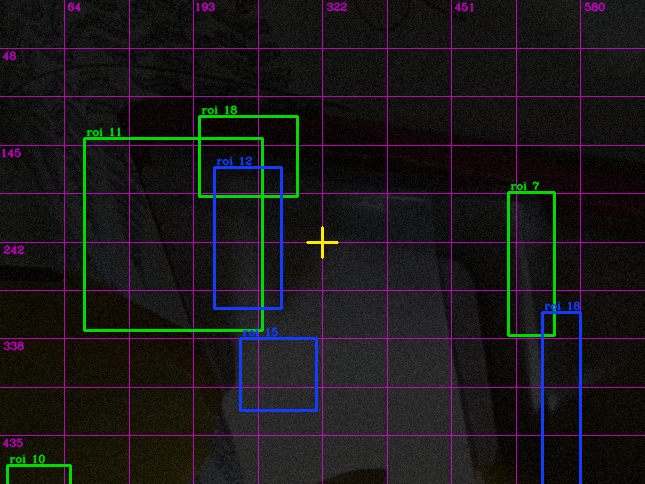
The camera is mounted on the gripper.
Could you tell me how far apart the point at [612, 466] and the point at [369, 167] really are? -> 4.4 centimetres
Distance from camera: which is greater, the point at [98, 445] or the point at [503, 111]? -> the point at [98, 445]
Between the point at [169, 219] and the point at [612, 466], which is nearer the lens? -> the point at [612, 466]
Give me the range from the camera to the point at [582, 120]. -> 6.6 centimetres
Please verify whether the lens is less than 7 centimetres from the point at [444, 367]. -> no
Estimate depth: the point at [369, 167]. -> 8.9 centimetres
